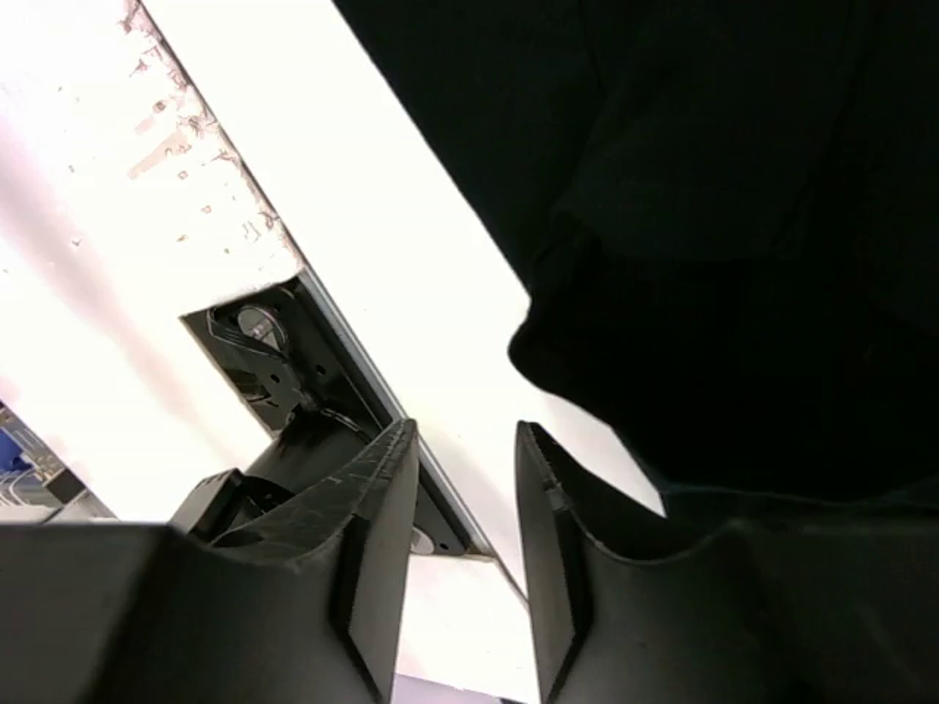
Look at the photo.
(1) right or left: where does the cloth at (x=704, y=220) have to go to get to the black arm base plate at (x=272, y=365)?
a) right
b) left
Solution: b) left
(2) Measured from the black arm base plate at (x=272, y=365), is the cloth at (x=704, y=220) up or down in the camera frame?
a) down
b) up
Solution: b) up
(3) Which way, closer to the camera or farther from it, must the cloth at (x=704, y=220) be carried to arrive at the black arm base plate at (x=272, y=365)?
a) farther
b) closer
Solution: a) farther
